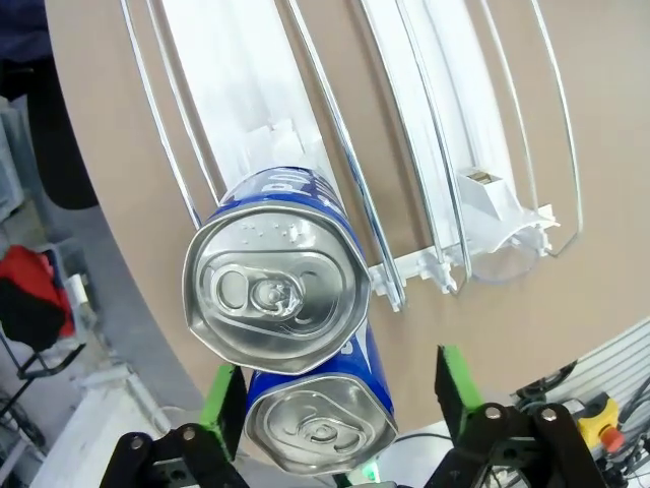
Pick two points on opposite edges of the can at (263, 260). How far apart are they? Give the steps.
Physical size ≈ 4.9 cm
Edges: (212, 218), (351, 333)
Apparent size = √((351 − 212)² + (333 − 218)²) = 180 px
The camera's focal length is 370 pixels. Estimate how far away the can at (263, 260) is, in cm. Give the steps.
Depth = focal length × physical size ÷ apparent size = 370 × 4.9 ÷ 180 = 10.1 cm
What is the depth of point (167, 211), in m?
0.224
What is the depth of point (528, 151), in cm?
22.6
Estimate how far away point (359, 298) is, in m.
0.099
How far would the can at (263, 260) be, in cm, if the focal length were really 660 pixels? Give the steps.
Depth = focal length × physical size ÷ apparent size = 660 × 4.9 ÷ 180 = 18.0 cm
